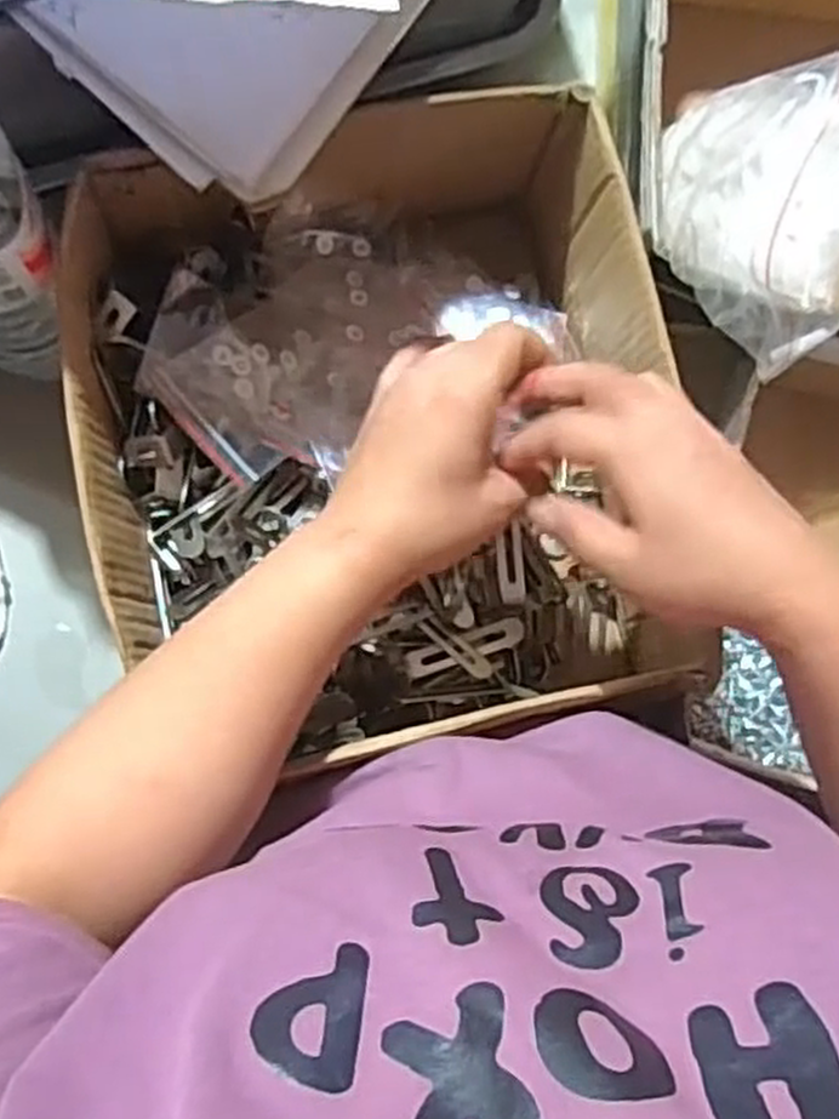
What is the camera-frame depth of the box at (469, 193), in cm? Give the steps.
Edges: (60, 384), (680, 384)
True size parallel to the image plane ≈ 31.8 cm
Size in the image = 680 − 60 = 620 px
Focal length ≈ 970 px
Distance from the camera = focal length × true size ÷ size in the image = 970 × 31.8 ÷ 620 = 49.8 cm
